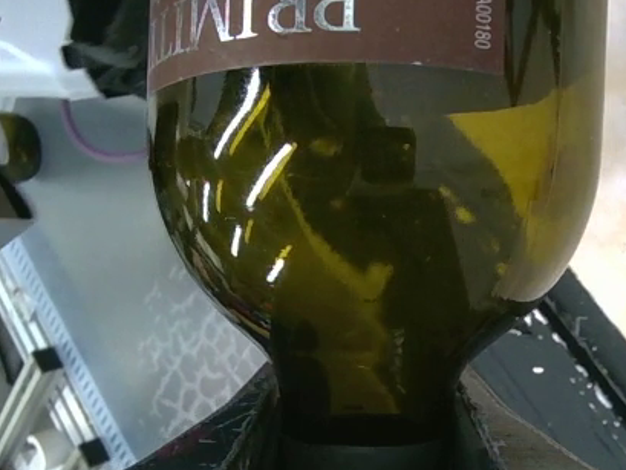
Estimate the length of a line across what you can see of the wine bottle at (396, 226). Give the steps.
Real size ≈ 6.9 cm
Opposite edges: (167, 226), (583, 226)
Size in pixels = 583 − 167 = 416 px
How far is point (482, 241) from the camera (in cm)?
9.9
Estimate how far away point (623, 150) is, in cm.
34.0
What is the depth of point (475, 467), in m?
0.084
